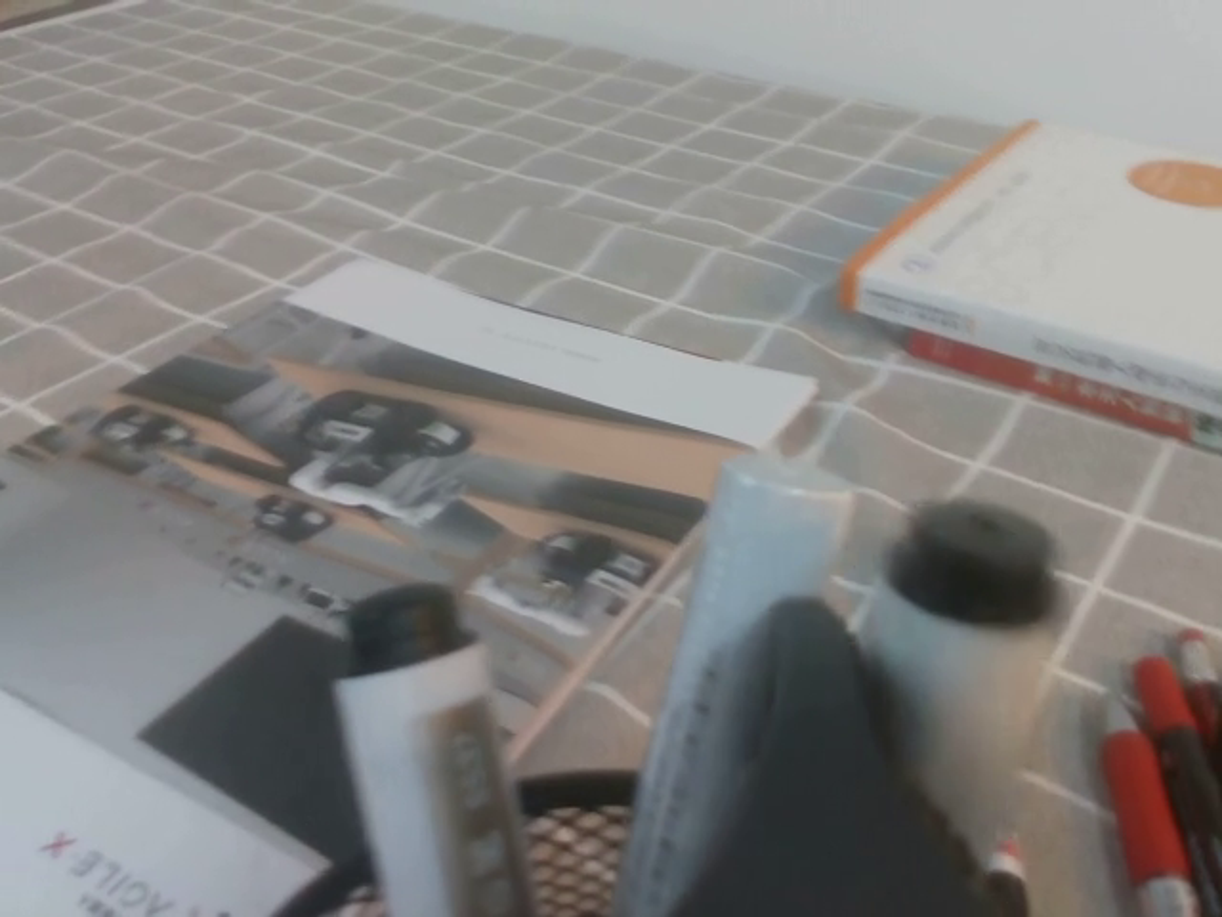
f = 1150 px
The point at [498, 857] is 10.1cm above the table.
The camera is 21.3cm above the table.
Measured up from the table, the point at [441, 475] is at 0.0cm.
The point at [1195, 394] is 1.9cm above the table.
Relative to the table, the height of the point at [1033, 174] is 3.3cm.
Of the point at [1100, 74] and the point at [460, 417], the point at [1100, 74] is higher.
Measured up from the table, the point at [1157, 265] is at 3.1cm.
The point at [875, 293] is 2.3cm above the table.
